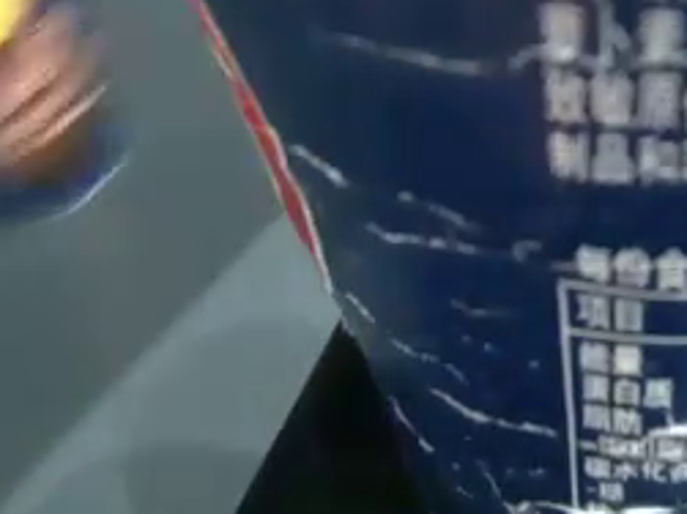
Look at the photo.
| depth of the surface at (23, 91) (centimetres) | 31.6 |
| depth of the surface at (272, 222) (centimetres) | 34.2 |
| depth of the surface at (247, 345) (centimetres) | 30.5 |
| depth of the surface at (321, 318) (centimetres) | 31.1 |
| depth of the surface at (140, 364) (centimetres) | 30.1 |
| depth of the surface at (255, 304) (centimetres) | 31.6 |
